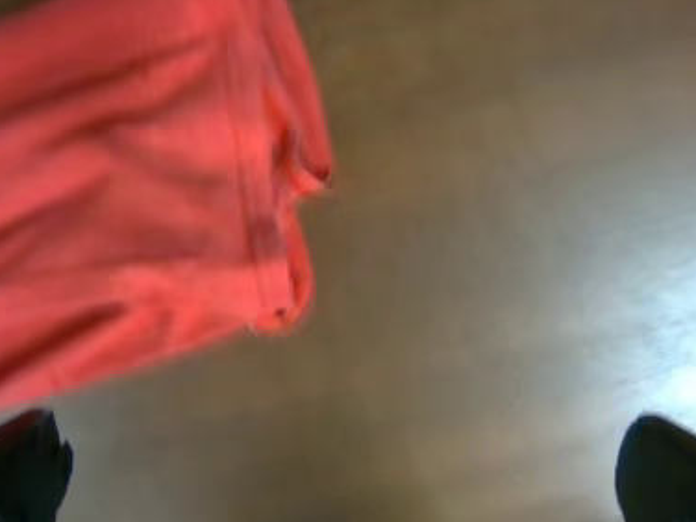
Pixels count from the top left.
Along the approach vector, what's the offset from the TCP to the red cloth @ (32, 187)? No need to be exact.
~20 cm.

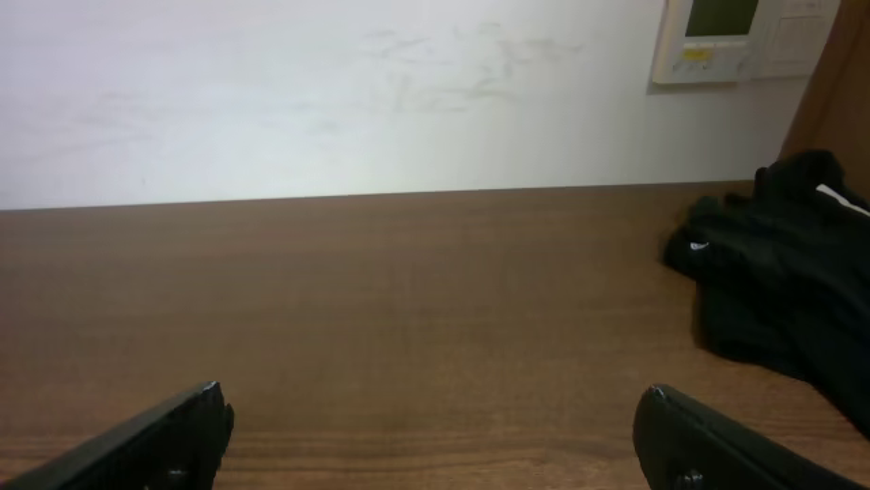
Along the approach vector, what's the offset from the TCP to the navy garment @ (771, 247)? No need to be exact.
~30 cm.

